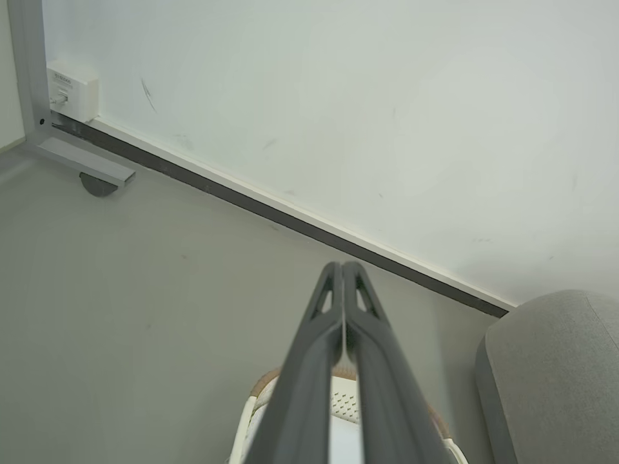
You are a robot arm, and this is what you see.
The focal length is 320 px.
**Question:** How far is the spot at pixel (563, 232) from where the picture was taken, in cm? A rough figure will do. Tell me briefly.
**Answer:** The spot at pixel (563, 232) sits 72cm from the camera.

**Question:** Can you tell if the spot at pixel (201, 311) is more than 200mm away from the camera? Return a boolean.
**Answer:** True

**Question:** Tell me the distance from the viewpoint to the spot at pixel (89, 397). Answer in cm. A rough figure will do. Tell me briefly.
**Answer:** The spot at pixel (89, 397) is at a depth of 43cm.

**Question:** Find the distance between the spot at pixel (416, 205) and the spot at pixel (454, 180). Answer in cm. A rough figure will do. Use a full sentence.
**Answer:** The spot at pixel (416, 205) and the spot at pixel (454, 180) sit about 10cm from each other.

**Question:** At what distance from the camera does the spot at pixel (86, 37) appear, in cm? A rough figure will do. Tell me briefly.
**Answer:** The spot at pixel (86, 37) sits 65cm from the camera.

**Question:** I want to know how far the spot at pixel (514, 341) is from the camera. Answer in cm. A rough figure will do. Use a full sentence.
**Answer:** The range from the camera to the spot at pixel (514, 341) is 58cm.

